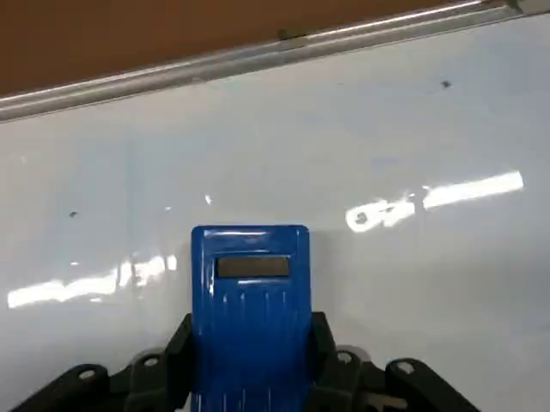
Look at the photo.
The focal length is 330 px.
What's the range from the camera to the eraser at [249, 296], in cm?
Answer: 12.9 cm
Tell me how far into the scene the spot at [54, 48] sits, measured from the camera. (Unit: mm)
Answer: 222 mm
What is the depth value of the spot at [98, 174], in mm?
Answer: 196 mm
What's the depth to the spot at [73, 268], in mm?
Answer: 183 mm
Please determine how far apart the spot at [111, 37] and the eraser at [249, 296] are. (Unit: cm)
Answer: 20.2 cm
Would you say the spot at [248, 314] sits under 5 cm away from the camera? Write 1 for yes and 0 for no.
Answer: 0
